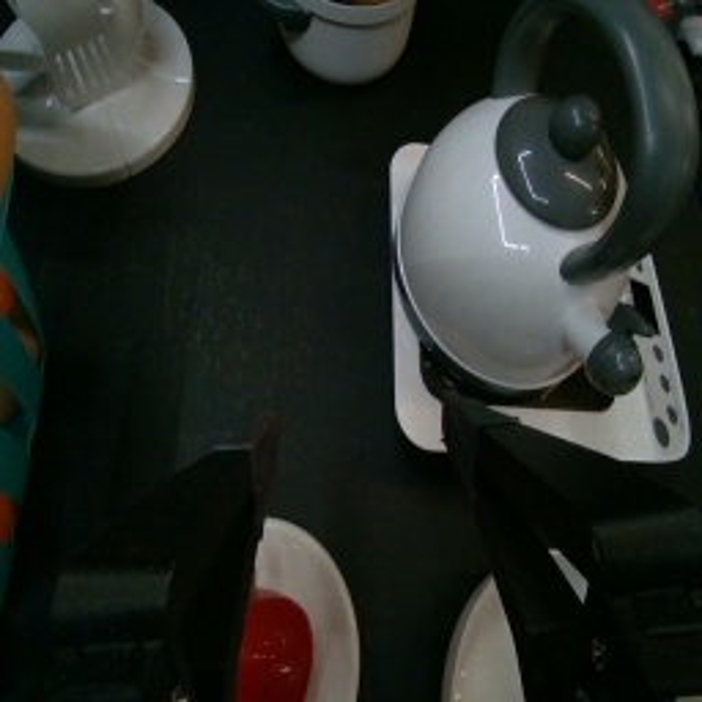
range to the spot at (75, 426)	23.5 cm.
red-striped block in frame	No.
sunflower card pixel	Not in frame.
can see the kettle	Yes.
